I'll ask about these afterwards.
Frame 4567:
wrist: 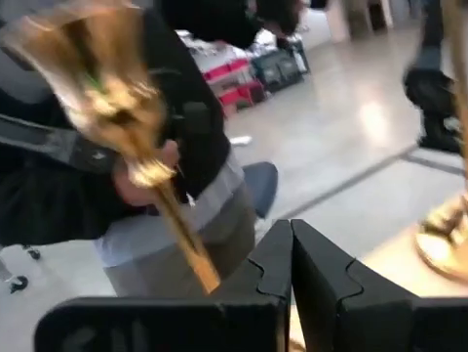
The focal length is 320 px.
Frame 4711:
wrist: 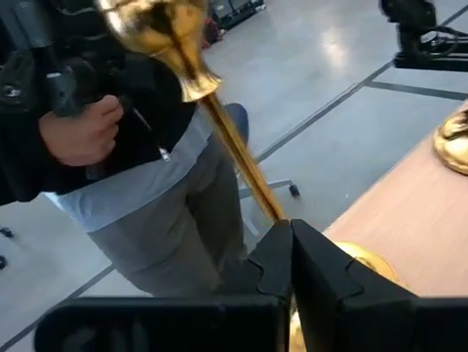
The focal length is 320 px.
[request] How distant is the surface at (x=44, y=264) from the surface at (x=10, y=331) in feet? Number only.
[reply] 1.6
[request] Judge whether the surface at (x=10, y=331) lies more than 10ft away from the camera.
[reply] no
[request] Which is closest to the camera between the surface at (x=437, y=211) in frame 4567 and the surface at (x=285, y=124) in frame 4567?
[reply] surface at (x=437, y=211) in frame 4567
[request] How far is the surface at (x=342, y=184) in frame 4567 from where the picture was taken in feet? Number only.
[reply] 6.8
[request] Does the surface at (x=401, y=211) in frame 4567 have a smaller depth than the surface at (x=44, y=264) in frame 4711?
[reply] yes
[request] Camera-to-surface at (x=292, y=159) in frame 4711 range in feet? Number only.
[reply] 6.2
